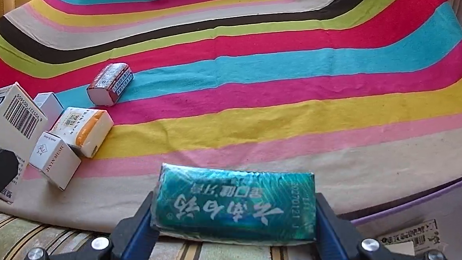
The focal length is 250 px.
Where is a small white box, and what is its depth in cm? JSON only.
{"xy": [54, 159], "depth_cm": 18.8}
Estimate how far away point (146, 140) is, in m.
0.236
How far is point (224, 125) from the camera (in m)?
0.239
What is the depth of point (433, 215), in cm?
19.4
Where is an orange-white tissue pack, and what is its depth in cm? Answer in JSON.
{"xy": [84, 129], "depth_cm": 21.7}
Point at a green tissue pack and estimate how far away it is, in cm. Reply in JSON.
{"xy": [233, 205], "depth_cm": 9.3}
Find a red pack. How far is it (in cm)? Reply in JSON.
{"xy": [110, 82], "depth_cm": 26.9}
